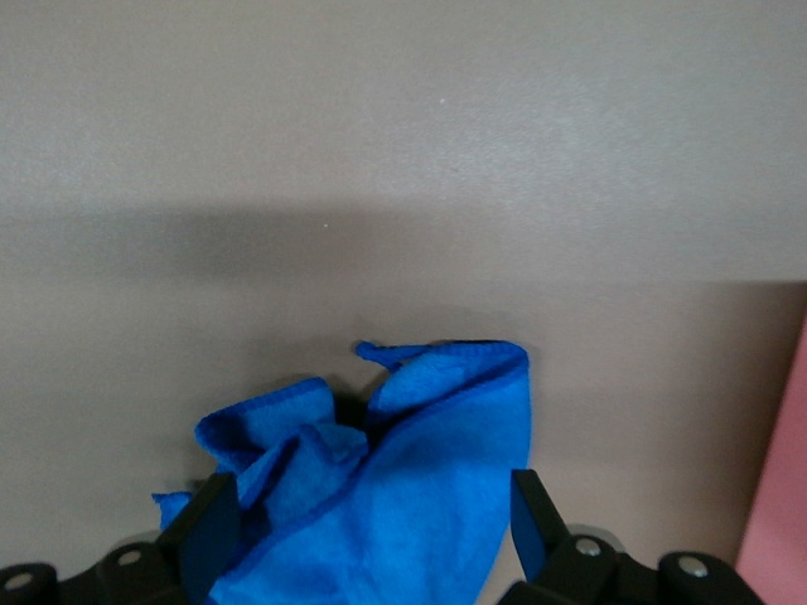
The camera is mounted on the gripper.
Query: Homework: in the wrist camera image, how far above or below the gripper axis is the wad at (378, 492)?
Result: 2.1 cm down.
